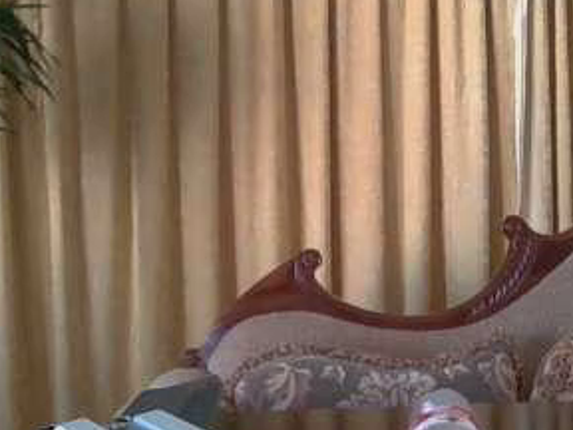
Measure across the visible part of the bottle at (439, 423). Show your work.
Physical span ~ 6.0 cm
Opposite edges: (410, 423), (474, 423)
Span in the image = 474 - 410 = 64 px
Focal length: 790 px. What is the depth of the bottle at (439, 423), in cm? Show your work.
Depth = focal length * physical span / span in the image = 790 * 6.0 / 64 = 74.1 cm
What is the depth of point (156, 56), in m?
2.62
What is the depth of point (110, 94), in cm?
261.1
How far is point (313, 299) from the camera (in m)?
2.12
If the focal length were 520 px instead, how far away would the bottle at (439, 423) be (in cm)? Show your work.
Depth = focal length * physical span / span in the image = 520 * 6.0 / 64 = 48.8 cm
